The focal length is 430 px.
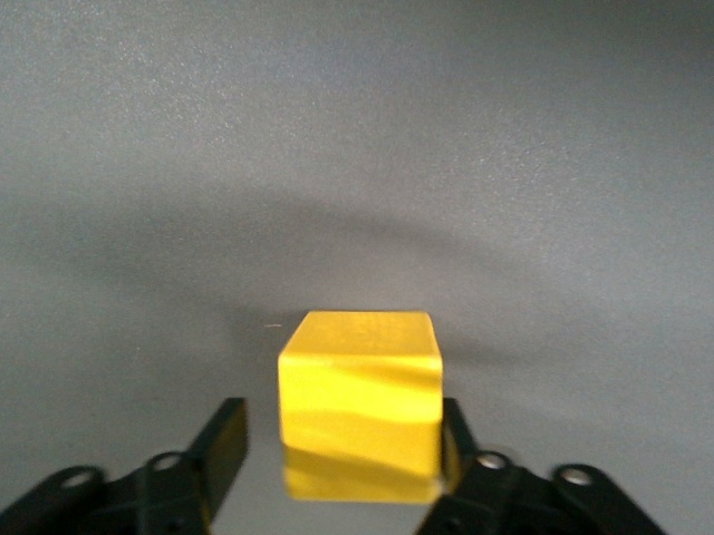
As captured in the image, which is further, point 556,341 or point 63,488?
point 556,341

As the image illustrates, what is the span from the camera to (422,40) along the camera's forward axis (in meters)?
0.162

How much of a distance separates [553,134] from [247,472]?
192 millimetres

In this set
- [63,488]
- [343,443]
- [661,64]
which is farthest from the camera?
[661,64]

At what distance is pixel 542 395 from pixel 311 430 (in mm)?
108

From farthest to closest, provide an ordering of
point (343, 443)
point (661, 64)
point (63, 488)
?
point (661, 64) > point (343, 443) > point (63, 488)

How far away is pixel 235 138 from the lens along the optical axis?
16.8 cm

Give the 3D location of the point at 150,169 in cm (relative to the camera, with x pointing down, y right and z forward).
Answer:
(-3.9, -8.3, 17.0)

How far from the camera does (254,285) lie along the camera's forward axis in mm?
177

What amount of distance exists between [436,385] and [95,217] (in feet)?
0.487

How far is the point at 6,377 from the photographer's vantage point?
0.184 m

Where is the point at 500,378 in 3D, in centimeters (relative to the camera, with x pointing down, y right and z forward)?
(4.6, 6.0, 18.3)

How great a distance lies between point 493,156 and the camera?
169 millimetres

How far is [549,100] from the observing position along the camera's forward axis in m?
0.165

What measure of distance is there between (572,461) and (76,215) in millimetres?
235

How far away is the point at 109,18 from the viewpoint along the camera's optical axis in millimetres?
162

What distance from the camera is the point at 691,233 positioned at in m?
0.173

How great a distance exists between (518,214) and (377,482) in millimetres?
112

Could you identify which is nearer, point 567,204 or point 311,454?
point 311,454

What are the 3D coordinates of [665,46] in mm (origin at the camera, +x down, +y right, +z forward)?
(-85, 116, 162)

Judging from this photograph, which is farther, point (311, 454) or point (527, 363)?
point (527, 363)

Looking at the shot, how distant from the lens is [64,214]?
6.83 inches
